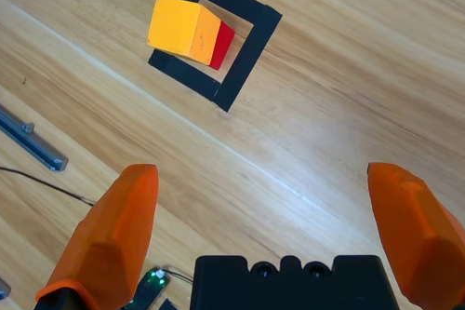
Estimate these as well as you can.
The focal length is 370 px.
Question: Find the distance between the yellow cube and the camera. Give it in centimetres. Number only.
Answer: 27.0

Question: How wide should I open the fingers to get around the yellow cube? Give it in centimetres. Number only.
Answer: 5.1

